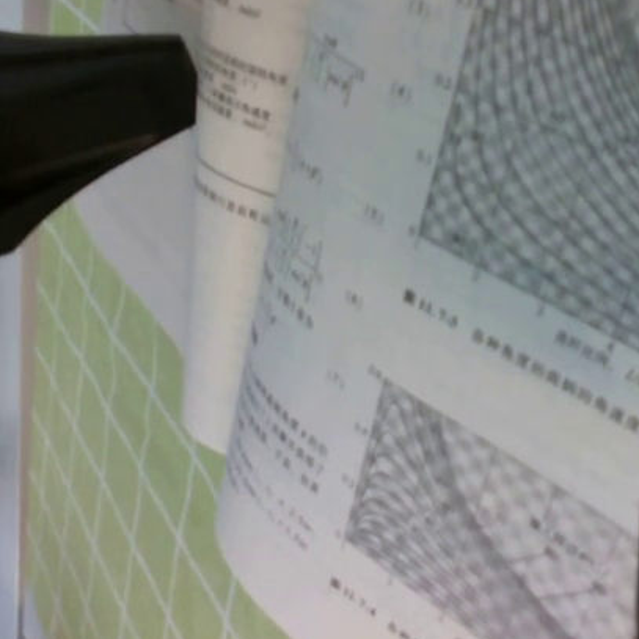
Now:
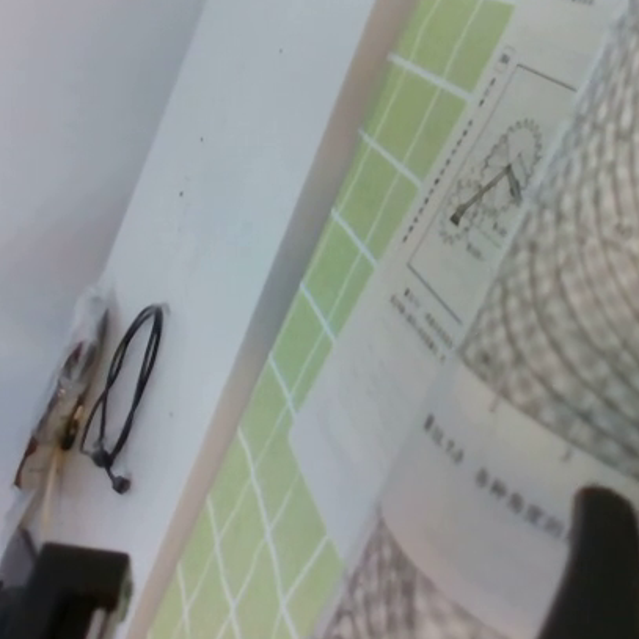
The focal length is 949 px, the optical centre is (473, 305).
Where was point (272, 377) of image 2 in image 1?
hidden
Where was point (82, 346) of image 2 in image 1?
out of view
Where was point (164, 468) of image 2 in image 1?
[3, 278]
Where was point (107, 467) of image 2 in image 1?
out of view
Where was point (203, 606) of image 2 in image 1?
[68, 373]
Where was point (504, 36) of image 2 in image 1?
out of view
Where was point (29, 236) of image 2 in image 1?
out of view
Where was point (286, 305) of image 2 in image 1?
hidden
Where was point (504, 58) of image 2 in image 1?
out of view
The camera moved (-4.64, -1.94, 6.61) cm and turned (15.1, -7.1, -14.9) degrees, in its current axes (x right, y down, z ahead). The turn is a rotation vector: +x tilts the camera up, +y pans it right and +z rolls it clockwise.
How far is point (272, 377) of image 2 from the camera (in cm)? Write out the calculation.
Match in image 1: hidden, so can't triangulate
Estimated depth ≈ 47.0 cm
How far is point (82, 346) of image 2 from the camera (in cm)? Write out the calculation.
Match in image 1: out of view, so can't triangulate
Estimated depth ≈ 96.1 cm
